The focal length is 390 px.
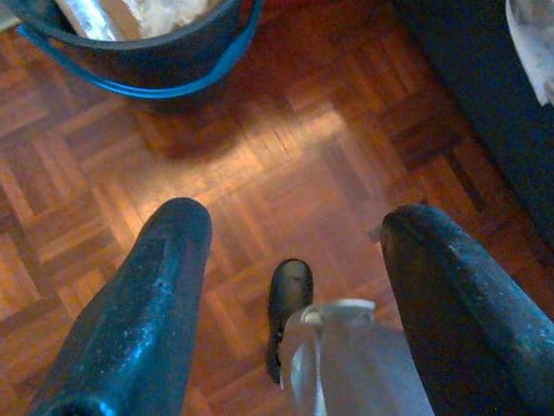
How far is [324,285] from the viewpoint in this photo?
2.110ft

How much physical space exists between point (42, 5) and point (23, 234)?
0.358 m

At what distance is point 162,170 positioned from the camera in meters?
0.646

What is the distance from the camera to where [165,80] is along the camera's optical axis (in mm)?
445

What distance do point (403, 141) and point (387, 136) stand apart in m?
0.030

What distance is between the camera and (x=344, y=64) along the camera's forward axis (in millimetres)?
687

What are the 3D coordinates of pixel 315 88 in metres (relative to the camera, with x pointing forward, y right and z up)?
(0.678, 0.067, 0.213)

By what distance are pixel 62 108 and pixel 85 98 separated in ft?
0.137

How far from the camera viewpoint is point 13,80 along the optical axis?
646mm

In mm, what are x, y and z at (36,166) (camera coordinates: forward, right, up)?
(636, -407, 71)

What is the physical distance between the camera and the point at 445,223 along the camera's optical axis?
85 millimetres

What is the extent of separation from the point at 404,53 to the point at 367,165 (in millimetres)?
221

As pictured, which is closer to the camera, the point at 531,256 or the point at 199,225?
the point at 199,225

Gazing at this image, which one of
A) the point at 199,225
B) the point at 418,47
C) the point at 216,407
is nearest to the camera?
the point at 199,225

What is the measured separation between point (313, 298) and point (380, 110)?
34.7 centimetres

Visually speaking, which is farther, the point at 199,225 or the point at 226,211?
the point at 226,211

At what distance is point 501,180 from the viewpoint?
0.682 metres

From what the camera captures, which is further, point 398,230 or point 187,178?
point 187,178

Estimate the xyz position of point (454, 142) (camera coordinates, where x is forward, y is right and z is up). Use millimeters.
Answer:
(683, 315, 117)

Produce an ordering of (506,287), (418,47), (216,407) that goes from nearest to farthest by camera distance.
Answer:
(506,287) < (216,407) < (418,47)

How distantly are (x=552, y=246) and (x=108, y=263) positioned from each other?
75.1 centimetres

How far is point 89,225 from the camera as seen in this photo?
62.8 cm

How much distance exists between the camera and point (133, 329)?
5.6cm
